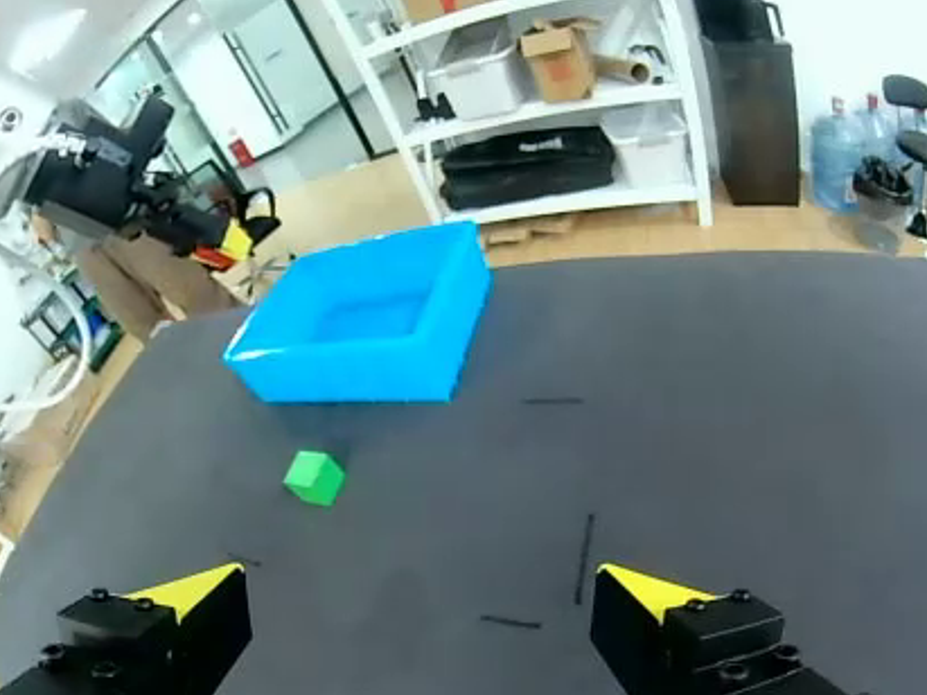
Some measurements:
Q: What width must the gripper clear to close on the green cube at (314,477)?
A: In reality, the green cube at (314,477) is 4.2 cm wide.
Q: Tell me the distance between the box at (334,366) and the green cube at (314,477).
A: The straight-line distance between the box at (334,366) and the green cube at (314,477) is 9.4 cm.
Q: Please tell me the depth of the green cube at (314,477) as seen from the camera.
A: The image puts the green cube at (314,477) at a depth of 34.8 cm.
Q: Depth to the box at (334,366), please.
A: The image puts the box at (334,366) at a depth of 38.5 cm.
